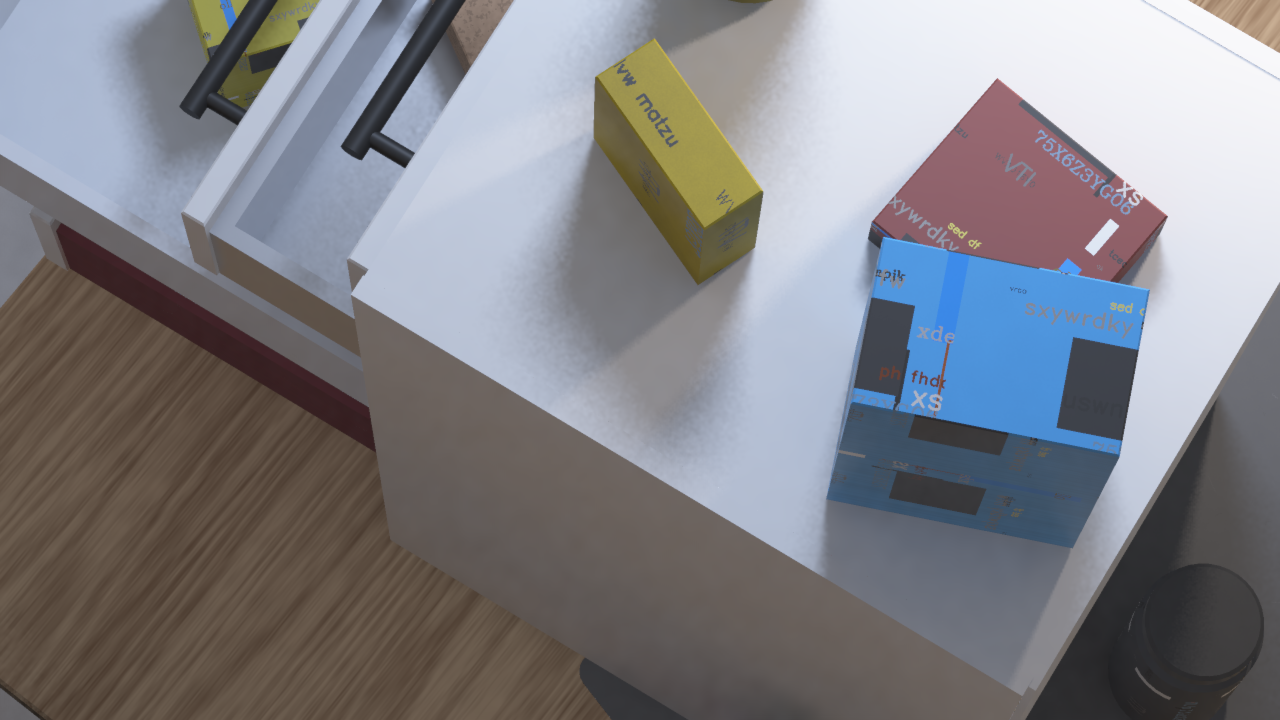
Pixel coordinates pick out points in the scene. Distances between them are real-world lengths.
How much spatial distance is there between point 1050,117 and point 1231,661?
407mm

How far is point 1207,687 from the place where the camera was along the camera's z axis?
92.78 inches

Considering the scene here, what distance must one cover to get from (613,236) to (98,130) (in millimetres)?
398

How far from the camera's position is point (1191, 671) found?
234.0cm

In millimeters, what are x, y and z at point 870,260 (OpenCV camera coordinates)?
(94, -41, 2018)

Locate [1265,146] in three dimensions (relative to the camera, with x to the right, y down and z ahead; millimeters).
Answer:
(256, -88, 2032)

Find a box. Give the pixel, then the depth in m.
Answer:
(1021, 196), 1.996 m

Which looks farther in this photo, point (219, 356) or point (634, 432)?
point (219, 356)

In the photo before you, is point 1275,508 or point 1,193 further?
point 1,193

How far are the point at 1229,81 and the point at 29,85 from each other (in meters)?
0.606

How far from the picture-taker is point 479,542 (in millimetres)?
2359

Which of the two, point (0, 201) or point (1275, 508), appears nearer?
point (1275, 508)

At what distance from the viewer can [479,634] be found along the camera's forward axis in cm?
248.7

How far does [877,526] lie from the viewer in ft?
6.536

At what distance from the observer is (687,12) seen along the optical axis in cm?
204.1

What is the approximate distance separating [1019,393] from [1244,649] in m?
0.548

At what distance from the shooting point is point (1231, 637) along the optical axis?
2344mm

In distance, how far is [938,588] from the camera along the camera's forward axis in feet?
6.517
